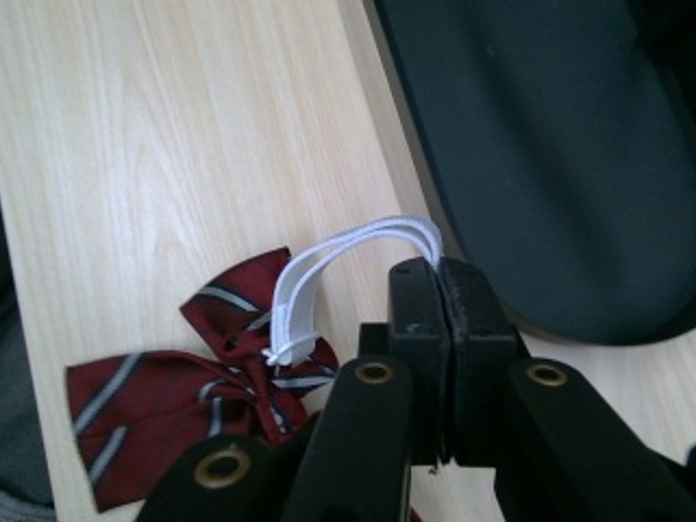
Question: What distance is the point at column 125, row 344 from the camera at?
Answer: 223 millimeters

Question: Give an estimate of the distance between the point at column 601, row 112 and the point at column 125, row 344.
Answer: 263 millimeters

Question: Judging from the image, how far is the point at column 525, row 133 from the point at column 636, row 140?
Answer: 60 millimeters

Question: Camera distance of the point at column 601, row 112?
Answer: 240 millimeters

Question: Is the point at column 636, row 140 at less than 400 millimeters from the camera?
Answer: yes

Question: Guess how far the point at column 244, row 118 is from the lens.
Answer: 245 millimeters

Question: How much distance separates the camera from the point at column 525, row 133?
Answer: 238 millimeters

